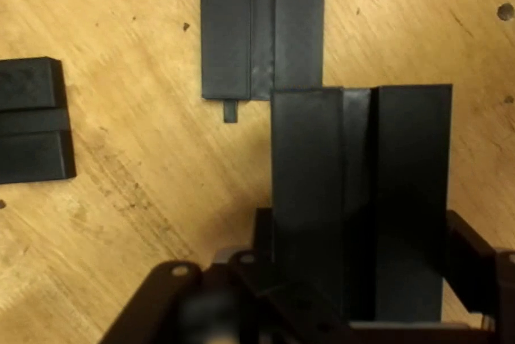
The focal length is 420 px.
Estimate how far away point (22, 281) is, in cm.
23.8
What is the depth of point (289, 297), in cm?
9.6
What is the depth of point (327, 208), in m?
0.145
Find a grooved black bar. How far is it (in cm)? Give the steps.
Pixel: (222, 82)
Edges: (201, 33), (249, 33)
Size in pixels = 249 - 201 = 48 px
True size ≈ 2.5 cm
Distance = focal length * true size / size in pixels = 420 * 2.5 / 48 = 21.9 cm
